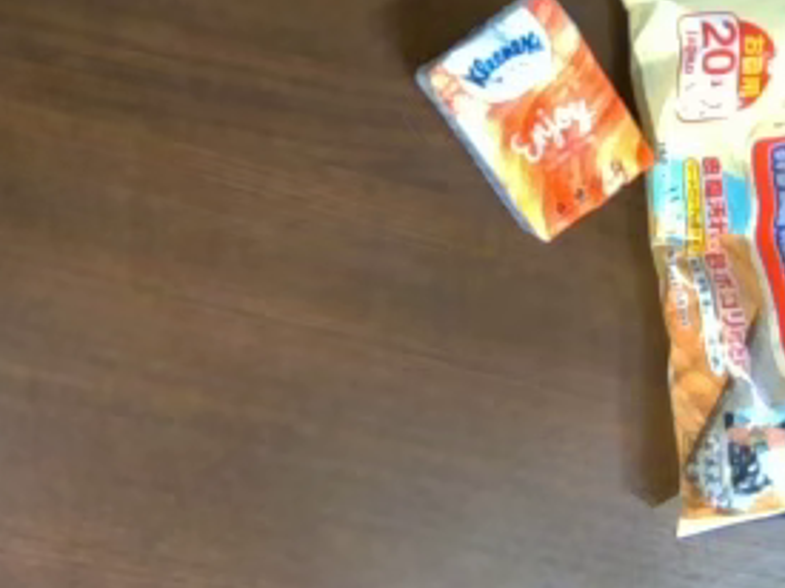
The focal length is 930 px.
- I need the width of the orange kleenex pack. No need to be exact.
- Roughly 5 centimetres
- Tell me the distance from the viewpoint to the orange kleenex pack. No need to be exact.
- Roughly 32 centimetres
